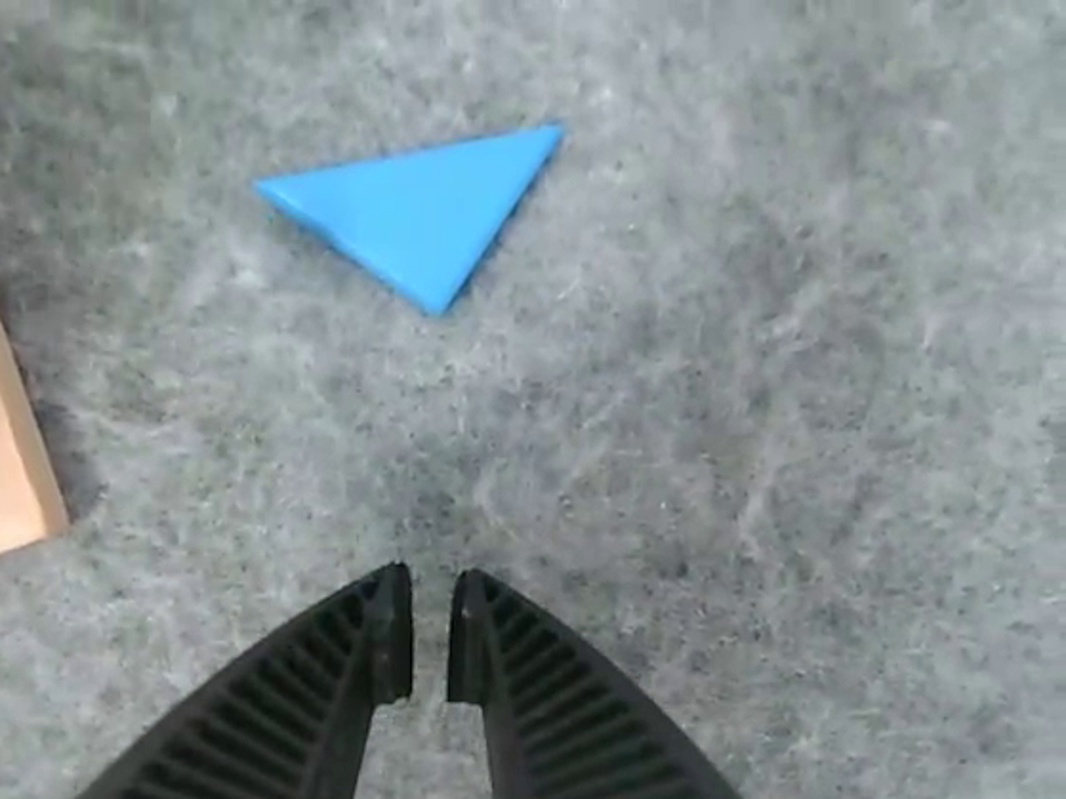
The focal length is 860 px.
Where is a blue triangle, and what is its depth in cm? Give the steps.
Location: (420, 214)
Edge pixels: (407, 154), (438, 313)
Apparent size = √((438 − 407)² + (313 − 154)²) = 162 px
Real size ≈ 2.5 cm
Depth = focal length × real size ÷ apparent size = 860 × 2.5 ÷ 162 = 13.3 cm
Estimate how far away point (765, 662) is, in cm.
14.9
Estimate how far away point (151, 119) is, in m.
0.135
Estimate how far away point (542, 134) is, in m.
0.134
